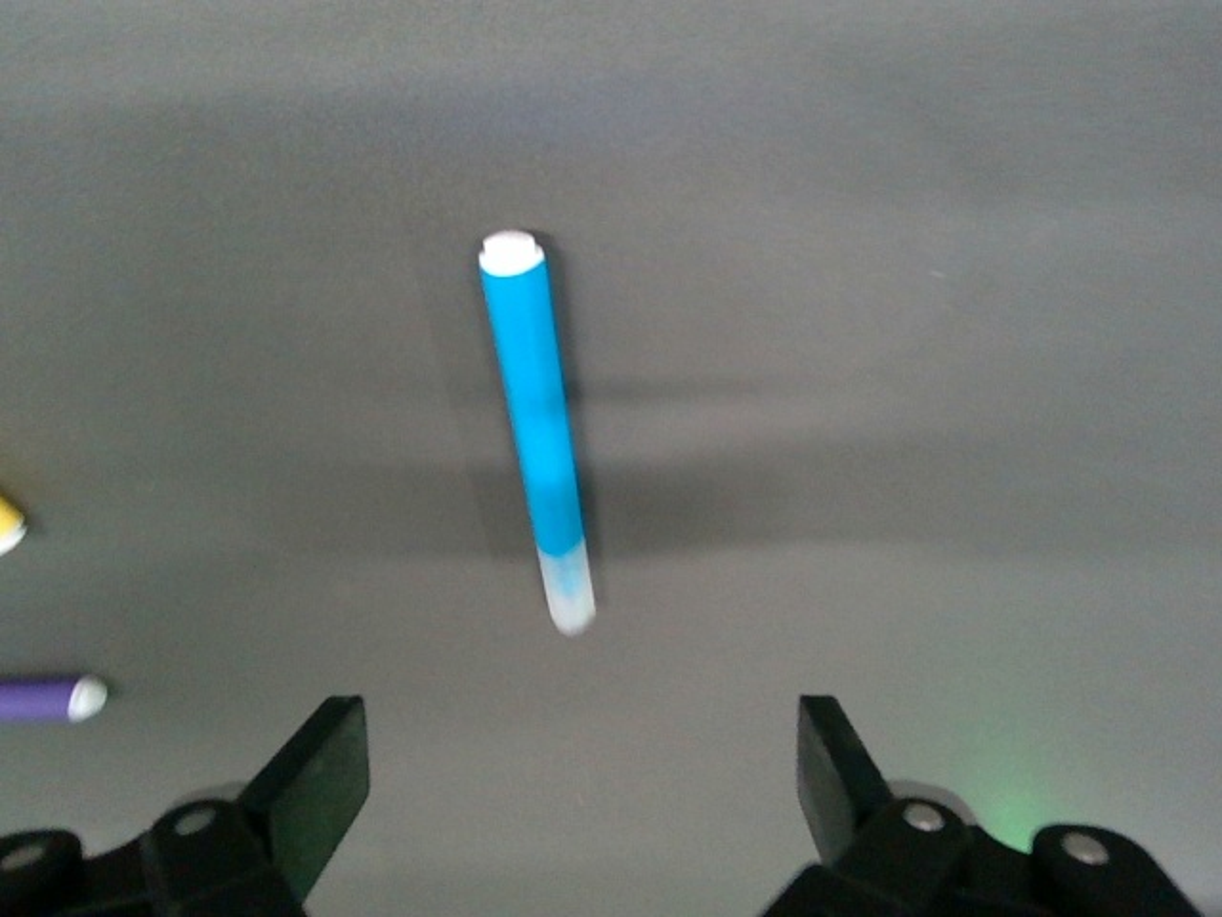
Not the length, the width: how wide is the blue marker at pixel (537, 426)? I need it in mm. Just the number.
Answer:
16
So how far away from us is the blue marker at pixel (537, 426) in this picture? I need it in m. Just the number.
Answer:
0.200
